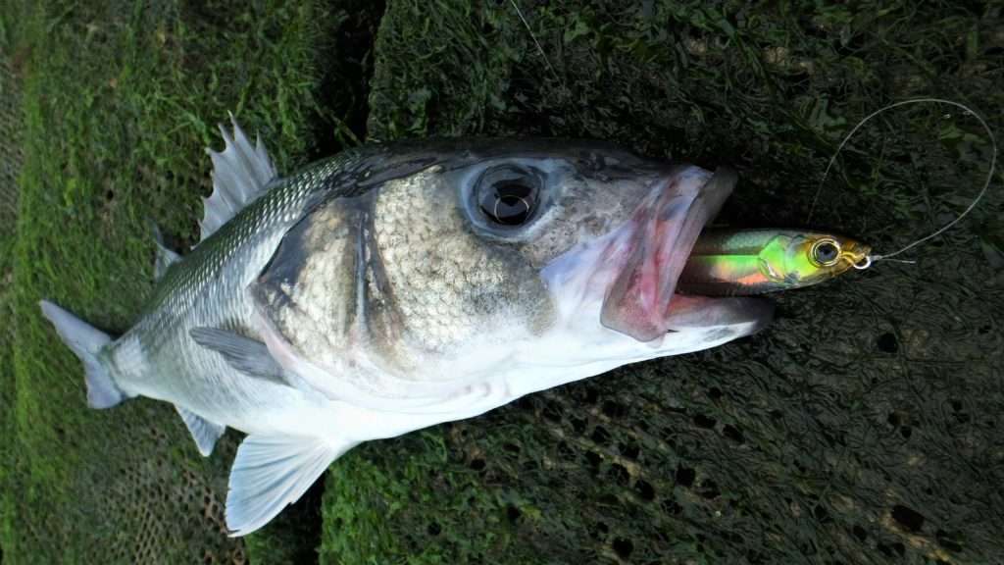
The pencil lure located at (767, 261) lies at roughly 24.9 cm from the camera.
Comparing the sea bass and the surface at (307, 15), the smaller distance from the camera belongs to the sea bass.
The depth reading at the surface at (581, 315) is 23.9 cm.
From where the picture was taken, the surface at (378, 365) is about 27.3 cm away.
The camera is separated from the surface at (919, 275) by 26.7 cm.
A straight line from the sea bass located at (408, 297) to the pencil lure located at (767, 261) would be 10.8 cm long.
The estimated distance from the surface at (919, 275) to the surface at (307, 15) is 27.9 cm.
